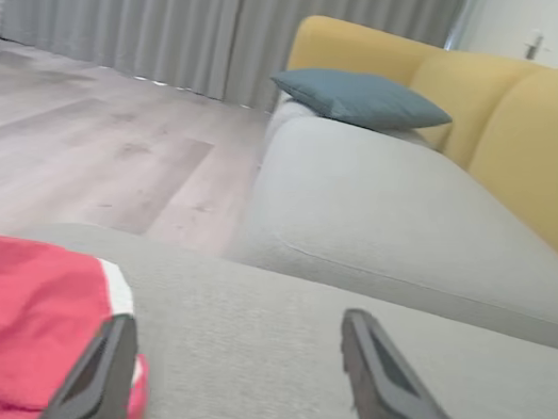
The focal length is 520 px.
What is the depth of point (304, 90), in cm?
177.1
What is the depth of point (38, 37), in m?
3.690
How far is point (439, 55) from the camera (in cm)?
246.7
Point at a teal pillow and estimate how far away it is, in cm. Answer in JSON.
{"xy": [356, 98], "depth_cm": 168.5}
